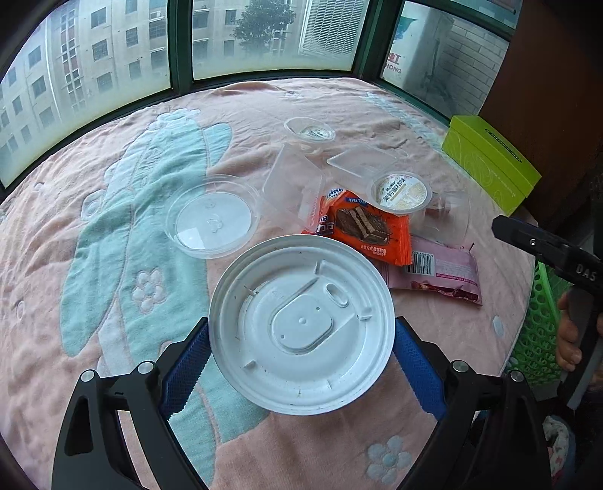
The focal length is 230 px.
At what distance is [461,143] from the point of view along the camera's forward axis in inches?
13.22

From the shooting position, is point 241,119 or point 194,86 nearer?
point 241,119

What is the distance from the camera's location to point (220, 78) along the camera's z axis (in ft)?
1.44

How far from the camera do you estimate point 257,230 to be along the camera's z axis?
0.686 ft

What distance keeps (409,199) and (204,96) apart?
466 millimetres

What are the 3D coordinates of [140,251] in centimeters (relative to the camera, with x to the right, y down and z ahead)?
(-15.1, -0.5, 18.1)

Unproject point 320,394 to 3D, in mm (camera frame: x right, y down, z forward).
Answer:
(9, 65, 95)

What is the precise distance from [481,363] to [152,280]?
0.31m

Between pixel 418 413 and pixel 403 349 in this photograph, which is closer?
pixel 403 349

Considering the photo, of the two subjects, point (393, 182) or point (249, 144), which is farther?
point (249, 144)

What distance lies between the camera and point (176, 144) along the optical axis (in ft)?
0.91

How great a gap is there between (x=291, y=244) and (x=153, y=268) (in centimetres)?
13.4

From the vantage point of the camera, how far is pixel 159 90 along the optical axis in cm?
37.2

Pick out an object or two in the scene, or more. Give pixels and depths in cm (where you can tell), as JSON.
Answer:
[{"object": "green basket", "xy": [543, 332]}, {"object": "orange wafer wrapper", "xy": [361, 225], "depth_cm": 18.4}, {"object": "pink blanket", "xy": [94, 339]}, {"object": "white cup lid", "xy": [301, 332], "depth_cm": 11.3}]

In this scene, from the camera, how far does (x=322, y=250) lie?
126 mm

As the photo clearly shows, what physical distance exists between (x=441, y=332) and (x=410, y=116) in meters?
0.54

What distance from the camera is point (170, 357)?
75 mm

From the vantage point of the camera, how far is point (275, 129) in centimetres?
31.9
